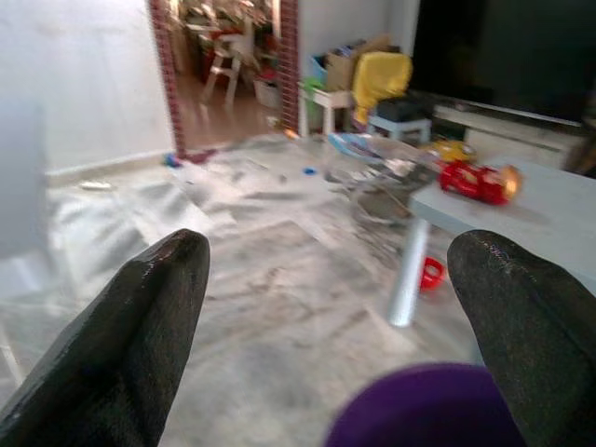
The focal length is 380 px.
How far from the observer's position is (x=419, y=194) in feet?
3.402

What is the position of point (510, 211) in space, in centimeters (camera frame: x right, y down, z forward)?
(53.4, -2.1, 94.4)

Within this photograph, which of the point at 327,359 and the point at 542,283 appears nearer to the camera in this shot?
the point at 542,283

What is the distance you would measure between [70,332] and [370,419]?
1.281ft

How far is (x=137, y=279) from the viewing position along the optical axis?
0.233ft

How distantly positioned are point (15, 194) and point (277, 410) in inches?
31.37

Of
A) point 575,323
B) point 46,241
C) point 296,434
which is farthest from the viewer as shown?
point 296,434

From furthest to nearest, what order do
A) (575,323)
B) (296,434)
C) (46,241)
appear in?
1. (296,434)
2. (46,241)
3. (575,323)

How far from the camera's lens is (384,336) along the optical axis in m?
1.194

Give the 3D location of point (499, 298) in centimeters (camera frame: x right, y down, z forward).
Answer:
(4.2, 1.6, 7.9)

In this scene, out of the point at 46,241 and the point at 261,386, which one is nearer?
the point at 46,241

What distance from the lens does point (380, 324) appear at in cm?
123.5

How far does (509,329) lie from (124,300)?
2.90 inches

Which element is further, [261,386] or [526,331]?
[261,386]

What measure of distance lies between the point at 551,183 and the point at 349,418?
3.357 feet

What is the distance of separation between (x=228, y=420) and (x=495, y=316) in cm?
104.3

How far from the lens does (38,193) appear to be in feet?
1.604

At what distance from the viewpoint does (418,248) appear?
3.484ft

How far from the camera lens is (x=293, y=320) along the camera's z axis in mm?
1264

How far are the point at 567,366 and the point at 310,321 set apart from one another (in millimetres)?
1235

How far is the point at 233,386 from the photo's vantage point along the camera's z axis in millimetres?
1060

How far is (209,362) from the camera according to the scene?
3.701 feet

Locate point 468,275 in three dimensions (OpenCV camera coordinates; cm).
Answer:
(4.2, 1.3, 9.1)
